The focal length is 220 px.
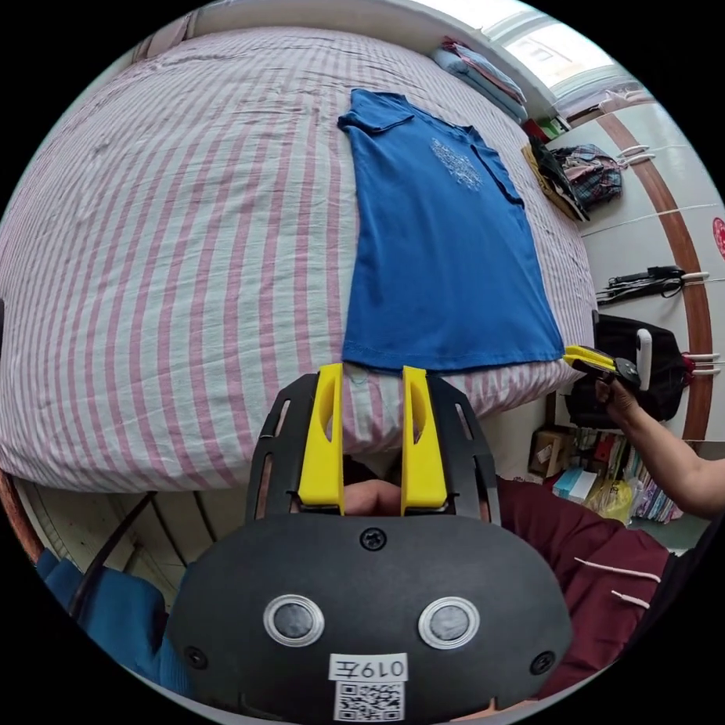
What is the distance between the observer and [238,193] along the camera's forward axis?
8.68 inches

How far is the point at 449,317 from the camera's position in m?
0.316

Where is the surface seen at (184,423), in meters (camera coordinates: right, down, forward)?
(-0.194, 0.065, 0.187)

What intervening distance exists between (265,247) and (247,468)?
0.882 ft

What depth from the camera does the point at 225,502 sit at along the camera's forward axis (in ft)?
2.317

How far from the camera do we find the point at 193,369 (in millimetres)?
196

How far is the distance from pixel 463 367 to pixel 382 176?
34.2cm

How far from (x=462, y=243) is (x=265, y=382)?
388 millimetres

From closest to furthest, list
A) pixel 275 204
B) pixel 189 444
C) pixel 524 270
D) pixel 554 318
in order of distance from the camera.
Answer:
pixel 189 444 → pixel 275 204 → pixel 524 270 → pixel 554 318

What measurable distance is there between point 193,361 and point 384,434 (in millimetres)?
246

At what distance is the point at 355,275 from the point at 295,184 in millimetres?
171

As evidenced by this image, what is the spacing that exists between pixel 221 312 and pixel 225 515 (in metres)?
0.965

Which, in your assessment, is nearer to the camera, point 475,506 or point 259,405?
point 475,506

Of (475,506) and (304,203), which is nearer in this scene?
(475,506)

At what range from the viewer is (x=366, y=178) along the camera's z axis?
0.283 m

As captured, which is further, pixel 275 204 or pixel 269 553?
pixel 275 204

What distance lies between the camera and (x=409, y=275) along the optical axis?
29.8cm

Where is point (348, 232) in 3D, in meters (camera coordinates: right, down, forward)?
(-0.019, -0.182, 0.277)

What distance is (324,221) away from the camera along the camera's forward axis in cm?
26.5

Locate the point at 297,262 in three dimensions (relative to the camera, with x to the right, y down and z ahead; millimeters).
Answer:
(-81, -125, 253)

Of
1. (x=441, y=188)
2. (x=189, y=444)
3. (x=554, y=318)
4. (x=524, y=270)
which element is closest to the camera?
(x=189, y=444)

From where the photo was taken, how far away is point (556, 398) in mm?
1572

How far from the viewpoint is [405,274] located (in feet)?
0.971
